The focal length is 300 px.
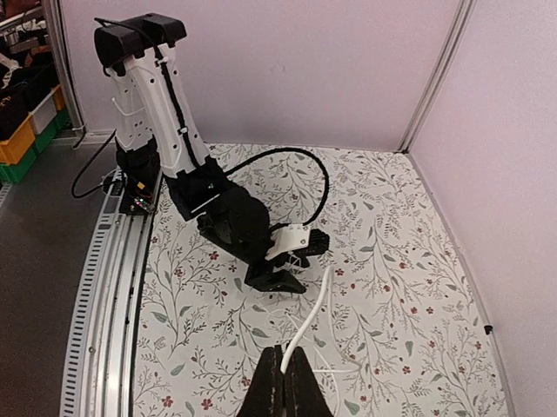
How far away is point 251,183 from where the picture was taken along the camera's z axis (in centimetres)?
70.2

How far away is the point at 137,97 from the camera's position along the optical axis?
16.92 inches

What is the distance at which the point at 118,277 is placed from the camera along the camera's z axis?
0.50 metres

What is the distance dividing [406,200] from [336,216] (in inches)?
8.66

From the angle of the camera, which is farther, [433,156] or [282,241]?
[433,156]

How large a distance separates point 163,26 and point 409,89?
708 mm

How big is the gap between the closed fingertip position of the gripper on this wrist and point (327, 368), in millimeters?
423

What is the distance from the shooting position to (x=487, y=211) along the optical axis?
22.63 inches

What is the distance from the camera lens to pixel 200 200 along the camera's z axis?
414 mm

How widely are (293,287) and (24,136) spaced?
2.453 ft

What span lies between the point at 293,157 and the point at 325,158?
0.10 meters

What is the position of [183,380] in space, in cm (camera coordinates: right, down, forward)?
(-15.4, 27.8, 40.1)

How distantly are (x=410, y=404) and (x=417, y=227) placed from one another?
41.8cm

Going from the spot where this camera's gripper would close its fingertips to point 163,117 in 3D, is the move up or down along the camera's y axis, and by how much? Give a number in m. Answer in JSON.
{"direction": "up", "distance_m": 0.165}

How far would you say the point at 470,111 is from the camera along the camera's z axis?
2.024 ft

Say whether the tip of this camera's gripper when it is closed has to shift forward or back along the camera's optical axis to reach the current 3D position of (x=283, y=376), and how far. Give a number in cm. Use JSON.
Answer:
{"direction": "back", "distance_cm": 1.7}

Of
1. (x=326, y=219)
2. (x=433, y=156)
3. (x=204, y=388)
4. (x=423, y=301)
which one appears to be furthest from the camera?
(x=433, y=156)

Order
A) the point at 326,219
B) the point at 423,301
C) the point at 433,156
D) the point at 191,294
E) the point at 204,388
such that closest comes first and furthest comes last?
the point at 204,388, the point at 191,294, the point at 423,301, the point at 326,219, the point at 433,156

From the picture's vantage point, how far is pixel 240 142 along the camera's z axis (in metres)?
0.86

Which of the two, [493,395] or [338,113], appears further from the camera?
[338,113]

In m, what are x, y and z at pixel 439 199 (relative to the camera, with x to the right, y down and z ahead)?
(0.452, -0.020, 0.760)

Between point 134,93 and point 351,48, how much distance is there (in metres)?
0.53

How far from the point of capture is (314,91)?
75.8 centimetres

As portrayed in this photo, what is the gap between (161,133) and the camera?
0.36m

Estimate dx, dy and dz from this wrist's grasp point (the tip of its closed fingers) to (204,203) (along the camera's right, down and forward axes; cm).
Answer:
(-11.0, -5.6, 32.4)

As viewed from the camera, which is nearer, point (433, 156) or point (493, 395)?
point (493, 395)

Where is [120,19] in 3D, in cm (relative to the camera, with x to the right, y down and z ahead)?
(-37.4, -44.0, 53.2)
